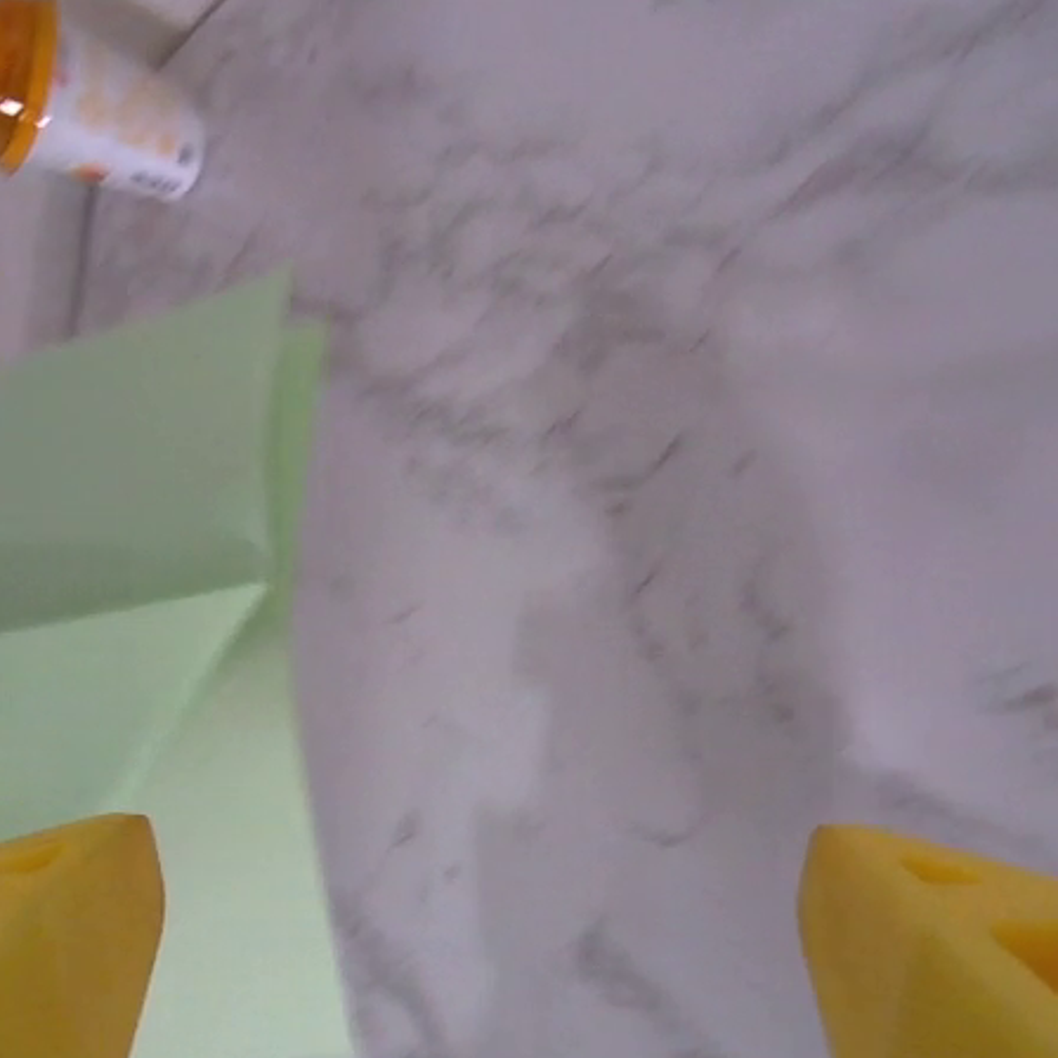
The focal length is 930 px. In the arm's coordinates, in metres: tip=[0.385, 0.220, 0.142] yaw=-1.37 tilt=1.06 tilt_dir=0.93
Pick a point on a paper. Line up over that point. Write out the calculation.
Paper: pixel (90, 638)
Where the gripper would land: (1007, 826)
Error right in the image ≈ -0.118 m
Error up in the image ≈ 0.035 m
Image right, in the arm's axes = (cos(yaw), sin(yaw)) = (cos(-1.37), sin(-1.37)) = (0.199, -0.980)
Image up, in the arm's axes = (-sin(yaw), cos(yaw)) = (0.980, 0.199)
Move = error right × image right + error up × image up = -0.118 × (0.199, -0.980) + 0.035 × (0.980, 0.199) = (0.011, 0.123) m
New position = tip + move = (0.385, 0.220) + (0.011, 0.123) = (0.396, 0.343) m
Length of the move = √(0.011² + 0.123²) = 0.123 m
Lined up before moving (within 0.02 m)? 0.123 ≥ 0.02, so no
